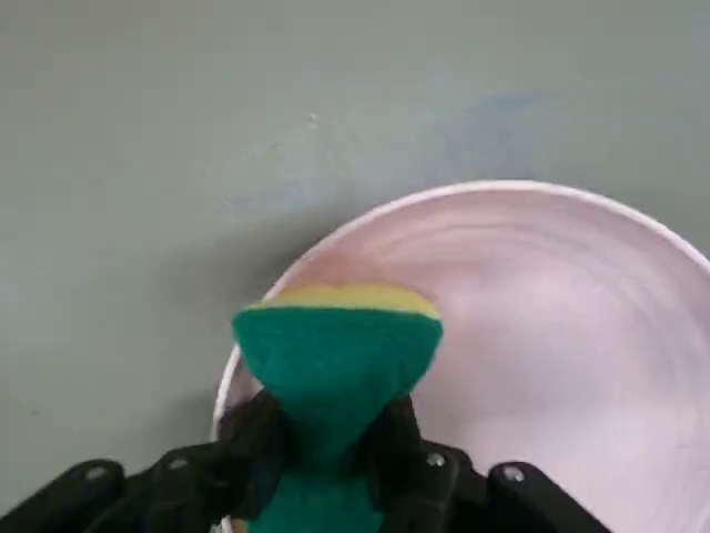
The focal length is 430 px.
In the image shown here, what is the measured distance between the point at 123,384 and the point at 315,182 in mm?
114

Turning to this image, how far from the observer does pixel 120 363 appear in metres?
0.174

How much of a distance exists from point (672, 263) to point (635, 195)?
31 millimetres

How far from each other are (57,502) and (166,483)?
2.0 centimetres

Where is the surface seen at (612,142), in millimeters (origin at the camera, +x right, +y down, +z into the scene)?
(94, -48, 158)

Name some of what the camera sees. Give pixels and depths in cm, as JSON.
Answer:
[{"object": "pink plate", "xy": [555, 355], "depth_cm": 16.6}]

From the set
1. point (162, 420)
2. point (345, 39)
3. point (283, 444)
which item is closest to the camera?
point (283, 444)

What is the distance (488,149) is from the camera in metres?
0.160

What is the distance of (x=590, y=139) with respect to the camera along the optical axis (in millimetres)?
158

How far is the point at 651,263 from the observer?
14.8 centimetres

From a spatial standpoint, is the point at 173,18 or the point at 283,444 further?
the point at 173,18

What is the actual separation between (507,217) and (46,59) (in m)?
0.181

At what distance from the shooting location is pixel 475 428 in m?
0.171

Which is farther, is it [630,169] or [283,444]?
[630,169]

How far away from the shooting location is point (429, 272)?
6.42 inches

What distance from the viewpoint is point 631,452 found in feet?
0.549

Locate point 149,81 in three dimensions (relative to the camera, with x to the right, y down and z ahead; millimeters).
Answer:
(-79, -71, 160)

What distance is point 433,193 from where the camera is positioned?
0.452ft
